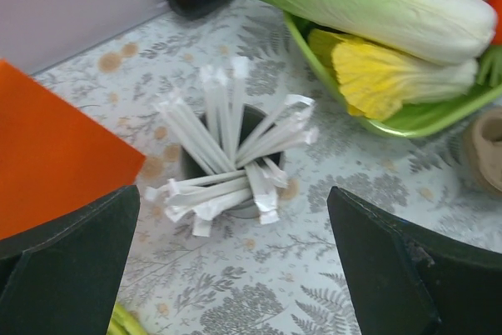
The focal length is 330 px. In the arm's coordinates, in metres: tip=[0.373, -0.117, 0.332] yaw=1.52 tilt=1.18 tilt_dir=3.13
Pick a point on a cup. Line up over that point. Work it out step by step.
Cup: pixel (186, 168)
Spot straight below the gripper: (260, 235)
Error right in the picture: about -0.069 m
Error up in the picture: about 0.058 m
Picture right, in the arm's axes = (cos(yaw), sin(yaw)) = (cos(1.52), sin(1.52)) = (0.051, 0.999)
Picture up, in the arm's axes = (-sin(yaw), cos(yaw)) = (-0.999, 0.051)
Move = error right * picture right + error up * picture up = -0.069 * (0.051, 0.999) + 0.058 * (-0.999, 0.051) = (-0.061, -0.066) m
New position = tip + move = (0.373, -0.117) + (-0.061, -0.066) = (0.312, -0.183) m
Distance to move = sqrt((-0.061)^2 + (-0.066)^2) = 0.090 m
Already lined up (within 0.02 m)? 0.090 >= 0.02, so no
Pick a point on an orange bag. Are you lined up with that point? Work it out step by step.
Orange bag: pixel (47, 160)
Spot straight below the gripper: (260, 235)
Error right in the picture: about -0.200 m
Error up in the picture: about 0.061 m
Picture right, in the arm's axes = (cos(yaw), sin(yaw)) = (cos(1.52), sin(1.52)) = (0.051, 0.999)
Picture up, in the arm's axes = (-sin(yaw), cos(yaw)) = (-0.999, 0.051)
Move = error right * picture right + error up * picture up = -0.200 * (0.051, 0.999) + 0.061 * (-0.999, 0.051) = (-0.071, -0.197) m
New position = tip + move = (0.373, -0.117) + (-0.071, -0.197) = (0.302, -0.314) m
Distance to move = sqrt((-0.071)^2 + (-0.197)^2) = 0.209 m
Lined up (within 0.02 m)? 0.209 >= 0.02, so no
